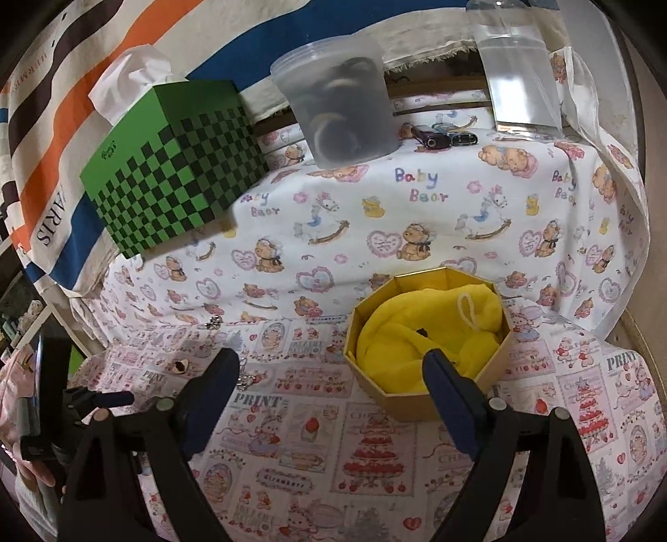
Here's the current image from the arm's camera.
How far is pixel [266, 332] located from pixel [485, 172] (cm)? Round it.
25 cm

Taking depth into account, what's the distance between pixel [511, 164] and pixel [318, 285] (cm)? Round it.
20 cm

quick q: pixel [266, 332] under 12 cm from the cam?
no

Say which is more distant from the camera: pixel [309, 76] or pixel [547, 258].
pixel [547, 258]

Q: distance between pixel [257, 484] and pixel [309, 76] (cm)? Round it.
30 cm

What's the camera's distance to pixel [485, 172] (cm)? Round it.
14 cm

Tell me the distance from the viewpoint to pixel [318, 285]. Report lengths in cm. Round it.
24 cm

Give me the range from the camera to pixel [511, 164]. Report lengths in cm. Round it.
13 cm

